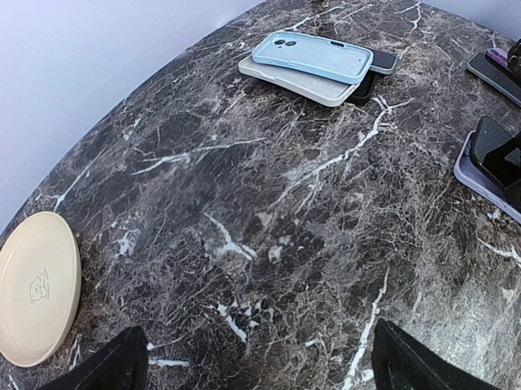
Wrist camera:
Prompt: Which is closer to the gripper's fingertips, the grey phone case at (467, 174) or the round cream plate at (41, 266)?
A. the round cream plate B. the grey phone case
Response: B

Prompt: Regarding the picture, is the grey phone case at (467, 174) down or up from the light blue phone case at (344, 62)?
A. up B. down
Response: B

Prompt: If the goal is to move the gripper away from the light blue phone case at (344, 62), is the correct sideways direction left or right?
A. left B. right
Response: A

